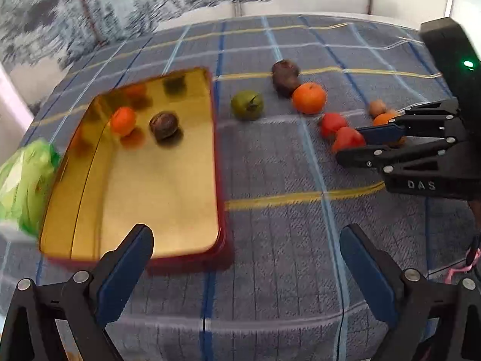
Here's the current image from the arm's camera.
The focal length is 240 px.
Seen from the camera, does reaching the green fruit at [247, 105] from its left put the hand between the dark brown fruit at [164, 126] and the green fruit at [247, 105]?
yes
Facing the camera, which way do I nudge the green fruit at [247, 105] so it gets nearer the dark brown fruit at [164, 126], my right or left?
right
